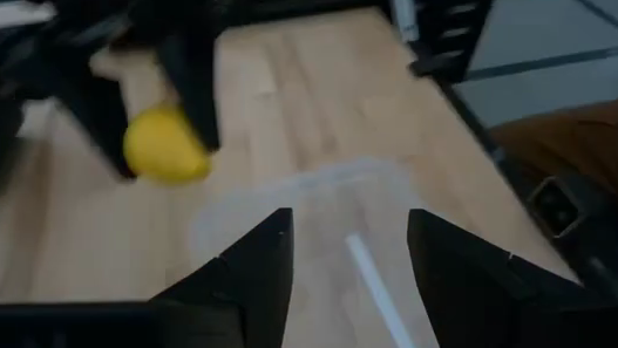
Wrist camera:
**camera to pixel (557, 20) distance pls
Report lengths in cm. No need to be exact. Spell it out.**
Two hundred twenty-seven centimetres

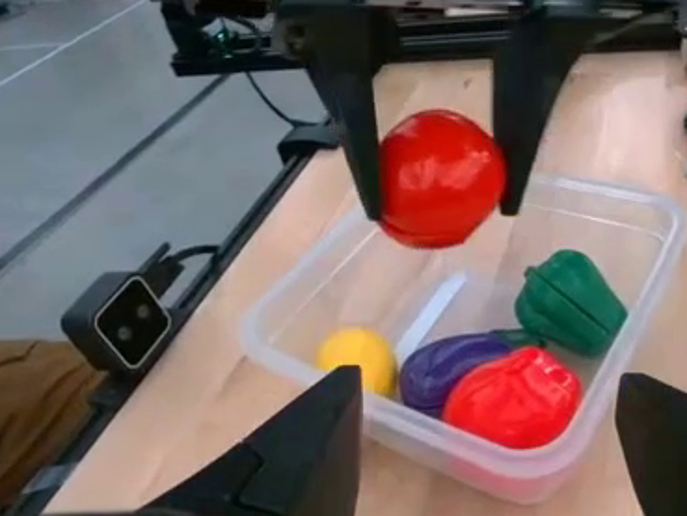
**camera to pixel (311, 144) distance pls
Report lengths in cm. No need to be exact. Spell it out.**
Fifty-five centimetres

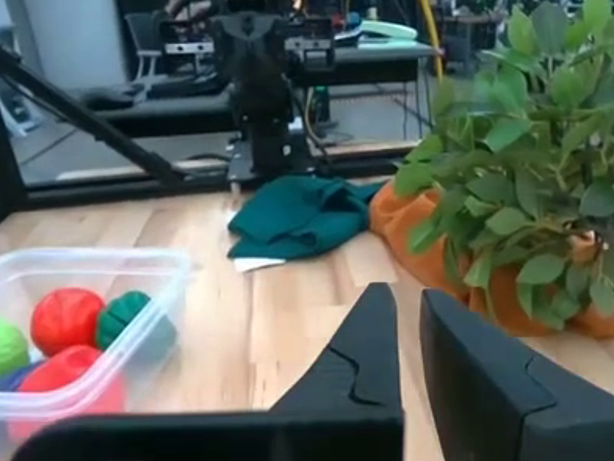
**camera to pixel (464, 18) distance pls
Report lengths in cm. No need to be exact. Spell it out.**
Four hundred seventeen centimetres

